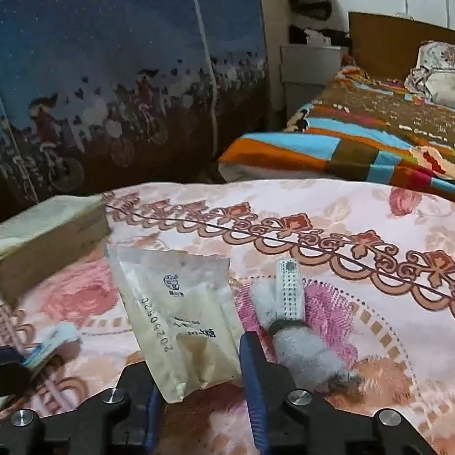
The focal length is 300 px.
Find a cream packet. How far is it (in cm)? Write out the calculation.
Pixel: (180, 307)
Edge pixels: (164, 251), (211, 385)
Size in the image = √((211 − 164)² + (385 − 251)²) = 142 px
Real size ≈ 5.3 cm
Depth = focal length × real size ÷ size in the image = 300 × 5.3 ÷ 142 = 11.2 cm
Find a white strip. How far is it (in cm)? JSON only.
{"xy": [289, 292], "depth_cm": 12.8}
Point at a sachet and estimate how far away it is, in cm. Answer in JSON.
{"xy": [52, 341], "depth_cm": 14.9}
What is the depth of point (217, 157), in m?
1.228
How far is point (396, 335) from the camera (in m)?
0.118
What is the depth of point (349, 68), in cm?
143.9
